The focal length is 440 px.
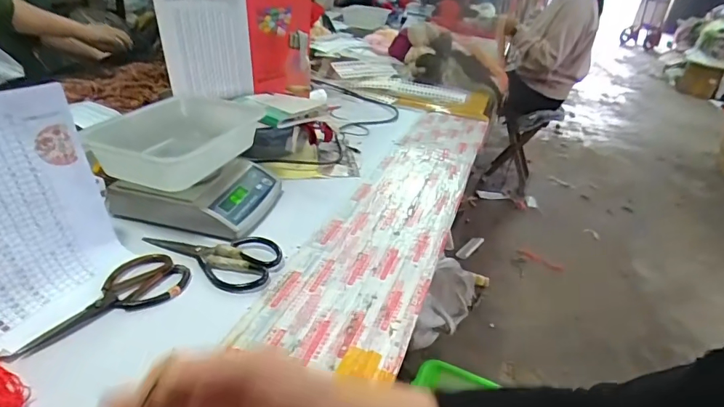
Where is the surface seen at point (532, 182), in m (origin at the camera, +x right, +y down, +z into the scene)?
(1.003, -0.126, 2.602)

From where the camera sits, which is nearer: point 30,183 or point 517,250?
point 30,183

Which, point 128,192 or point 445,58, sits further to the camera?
point 445,58

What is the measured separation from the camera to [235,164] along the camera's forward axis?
0.843 metres

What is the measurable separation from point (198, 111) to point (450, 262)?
73.0 cm

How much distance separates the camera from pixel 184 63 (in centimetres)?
96.1

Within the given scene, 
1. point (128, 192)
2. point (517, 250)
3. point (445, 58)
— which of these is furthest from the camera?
point (517, 250)

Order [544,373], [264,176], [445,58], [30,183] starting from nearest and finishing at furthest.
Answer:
[30,183] < [264,176] < [544,373] < [445,58]

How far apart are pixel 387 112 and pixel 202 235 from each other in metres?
0.805

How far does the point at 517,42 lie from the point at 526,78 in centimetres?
22.3

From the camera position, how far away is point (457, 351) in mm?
1357

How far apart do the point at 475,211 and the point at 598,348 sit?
3.042 feet

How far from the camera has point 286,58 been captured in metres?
1.117

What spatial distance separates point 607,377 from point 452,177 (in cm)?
94.4

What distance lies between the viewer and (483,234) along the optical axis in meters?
2.072

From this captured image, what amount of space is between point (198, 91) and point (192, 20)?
0.490 ft

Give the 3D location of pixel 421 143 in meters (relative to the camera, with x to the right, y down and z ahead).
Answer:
(0.160, -0.160, 1.181)

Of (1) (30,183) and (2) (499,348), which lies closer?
(1) (30,183)

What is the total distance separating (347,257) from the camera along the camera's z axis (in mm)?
705

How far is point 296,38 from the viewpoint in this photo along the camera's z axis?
3.524 ft

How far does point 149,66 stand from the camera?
4.173 ft

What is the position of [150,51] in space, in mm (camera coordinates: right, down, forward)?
(-642, -463, 1345)

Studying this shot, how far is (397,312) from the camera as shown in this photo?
1.971 ft
